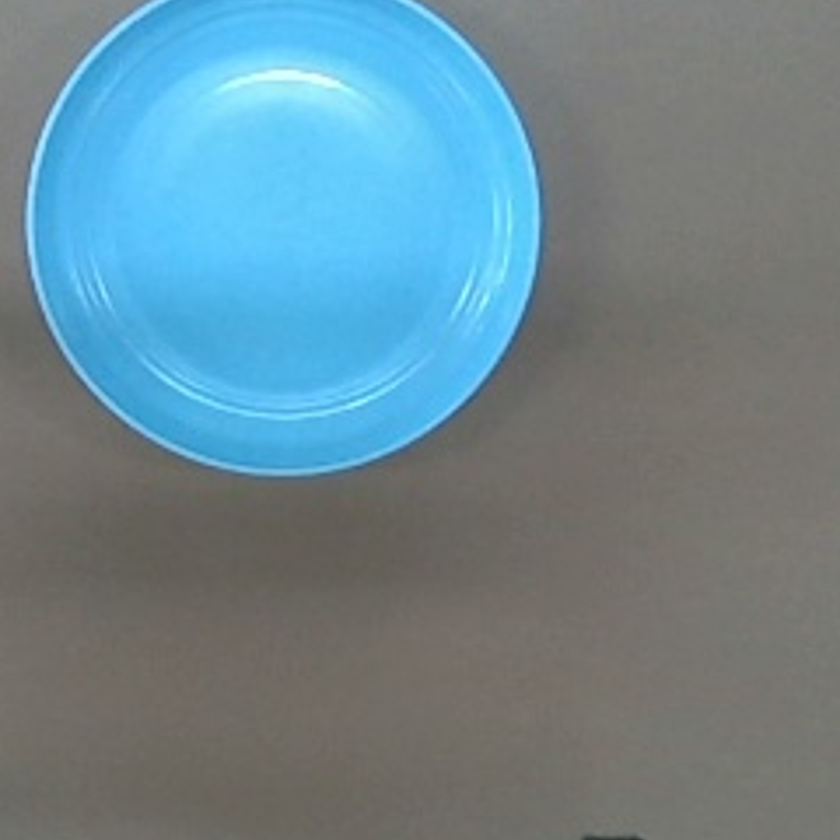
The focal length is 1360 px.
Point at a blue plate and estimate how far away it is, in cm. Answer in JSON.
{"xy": [281, 180], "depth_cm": 53.5}
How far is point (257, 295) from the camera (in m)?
0.546
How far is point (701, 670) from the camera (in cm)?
59.0
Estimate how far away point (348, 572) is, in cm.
58.1
